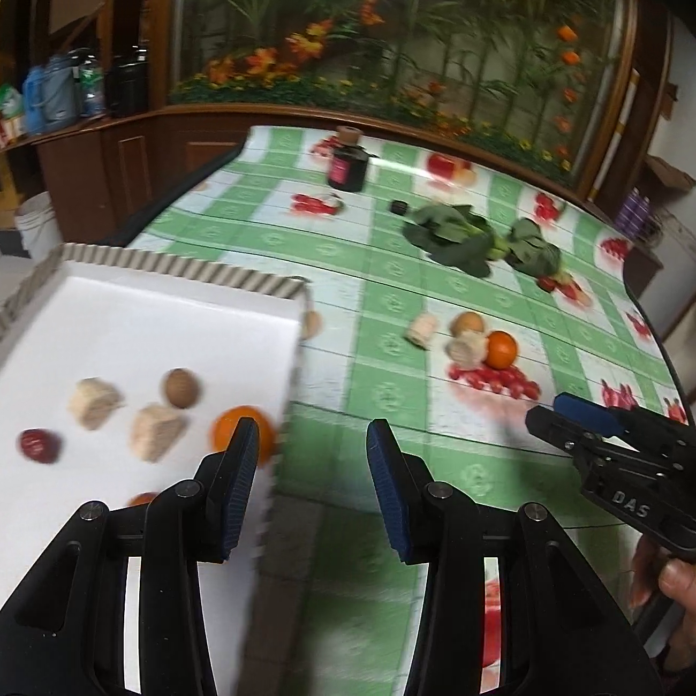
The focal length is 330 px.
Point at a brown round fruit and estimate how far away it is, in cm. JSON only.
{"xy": [180, 388], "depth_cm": 17.6}
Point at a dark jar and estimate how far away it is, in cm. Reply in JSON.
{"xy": [348, 166], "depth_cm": 39.7}
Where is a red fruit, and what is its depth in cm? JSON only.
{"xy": [40, 446], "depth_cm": 13.5}
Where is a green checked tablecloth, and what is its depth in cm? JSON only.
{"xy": [369, 279], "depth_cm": 29.6}
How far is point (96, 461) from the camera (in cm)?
15.4
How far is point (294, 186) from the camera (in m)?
0.421
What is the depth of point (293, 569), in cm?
14.0
